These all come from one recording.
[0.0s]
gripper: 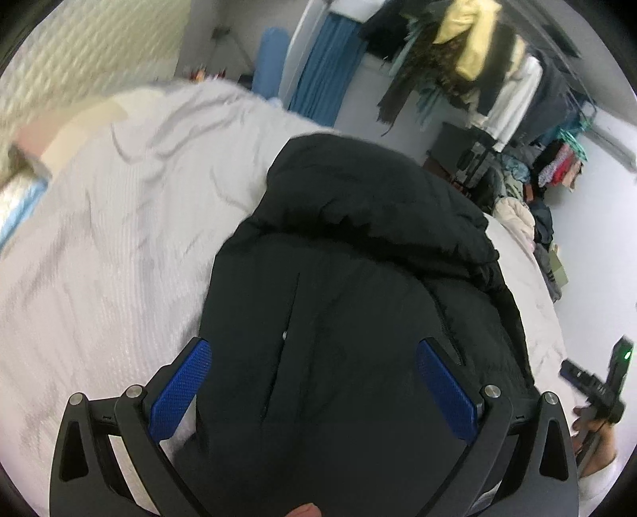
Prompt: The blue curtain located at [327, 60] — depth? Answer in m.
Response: Approximately 1.448m.

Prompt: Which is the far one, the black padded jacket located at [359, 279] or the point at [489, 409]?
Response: The black padded jacket located at [359, 279].

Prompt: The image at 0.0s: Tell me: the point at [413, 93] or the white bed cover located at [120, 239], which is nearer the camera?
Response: The white bed cover located at [120, 239].

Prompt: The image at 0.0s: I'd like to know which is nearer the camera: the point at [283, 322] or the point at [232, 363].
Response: The point at [232, 363].

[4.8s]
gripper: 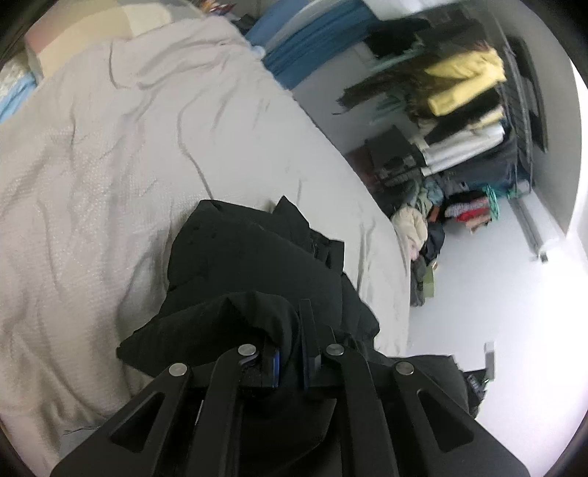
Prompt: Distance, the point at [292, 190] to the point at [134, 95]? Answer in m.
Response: Approximately 0.454m.

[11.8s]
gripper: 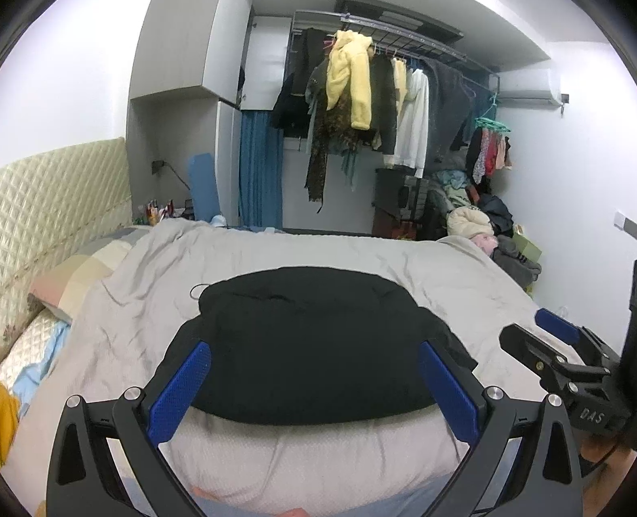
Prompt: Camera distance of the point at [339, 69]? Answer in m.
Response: Approximately 1.122m.

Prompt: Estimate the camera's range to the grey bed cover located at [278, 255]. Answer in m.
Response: Approximately 0.923m.

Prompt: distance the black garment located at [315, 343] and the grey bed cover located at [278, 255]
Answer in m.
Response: Approximately 0.607m.

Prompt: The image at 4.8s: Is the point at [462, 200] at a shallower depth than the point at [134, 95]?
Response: Nope.

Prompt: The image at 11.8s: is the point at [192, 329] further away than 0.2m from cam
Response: Yep.

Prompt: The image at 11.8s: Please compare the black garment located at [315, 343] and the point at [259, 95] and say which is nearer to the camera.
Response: The black garment located at [315, 343].

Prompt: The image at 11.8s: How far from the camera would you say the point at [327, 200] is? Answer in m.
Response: Approximately 2.518m.

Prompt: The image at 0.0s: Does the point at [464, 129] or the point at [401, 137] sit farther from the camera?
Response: The point at [401, 137].

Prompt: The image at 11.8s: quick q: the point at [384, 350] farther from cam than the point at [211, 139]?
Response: Nope.

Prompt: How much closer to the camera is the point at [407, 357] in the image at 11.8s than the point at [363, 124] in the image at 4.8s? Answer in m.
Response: 1.712m.

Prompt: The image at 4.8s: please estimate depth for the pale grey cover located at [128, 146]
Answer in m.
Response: Approximately 0.270m.

